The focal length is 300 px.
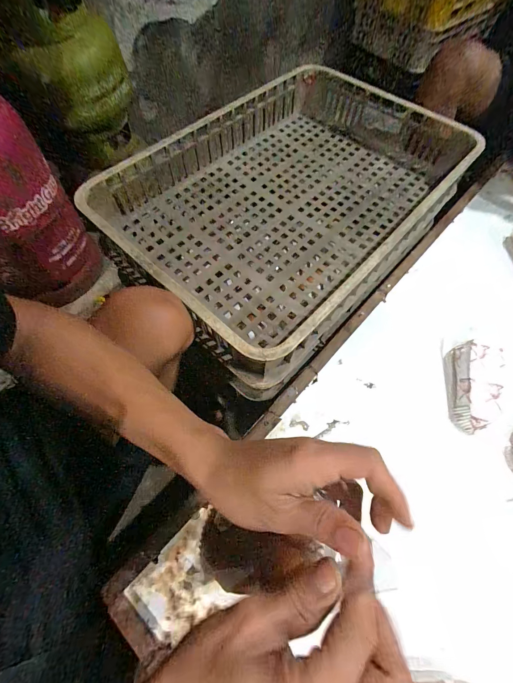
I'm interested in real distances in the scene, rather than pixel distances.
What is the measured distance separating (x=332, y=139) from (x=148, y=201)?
44.0 cm

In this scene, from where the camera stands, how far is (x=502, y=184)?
749mm

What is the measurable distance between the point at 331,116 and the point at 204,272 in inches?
20.48

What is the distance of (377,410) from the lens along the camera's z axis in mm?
471

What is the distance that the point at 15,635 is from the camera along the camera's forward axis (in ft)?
0.993

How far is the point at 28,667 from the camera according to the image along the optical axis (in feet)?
0.958

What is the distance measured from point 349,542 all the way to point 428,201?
18.71 inches

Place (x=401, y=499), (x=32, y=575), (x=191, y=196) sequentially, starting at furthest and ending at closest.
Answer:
(x=191, y=196)
(x=32, y=575)
(x=401, y=499)

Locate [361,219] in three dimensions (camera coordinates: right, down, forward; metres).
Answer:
(0.198, -0.231, 0.569)

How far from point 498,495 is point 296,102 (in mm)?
851

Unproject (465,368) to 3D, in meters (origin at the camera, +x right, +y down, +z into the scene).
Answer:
(0.329, 0.042, 0.473)

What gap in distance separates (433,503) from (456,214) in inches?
24.19

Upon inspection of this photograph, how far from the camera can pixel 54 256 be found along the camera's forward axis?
0.816 m

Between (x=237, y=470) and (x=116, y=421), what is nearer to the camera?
(x=237, y=470)

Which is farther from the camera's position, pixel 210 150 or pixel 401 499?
pixel 210 150

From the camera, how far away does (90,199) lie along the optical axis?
1.642 feet

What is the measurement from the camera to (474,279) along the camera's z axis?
61.0 cm

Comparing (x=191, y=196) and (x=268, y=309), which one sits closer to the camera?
(x=268, y=309)

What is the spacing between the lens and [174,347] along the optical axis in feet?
1.102

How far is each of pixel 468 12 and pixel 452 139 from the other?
1292 mm

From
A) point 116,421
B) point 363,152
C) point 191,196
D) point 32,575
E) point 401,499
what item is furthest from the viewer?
point 363,152

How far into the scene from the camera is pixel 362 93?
660mm

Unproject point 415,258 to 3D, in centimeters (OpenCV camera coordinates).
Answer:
(31.9, -16.6, 60.2)
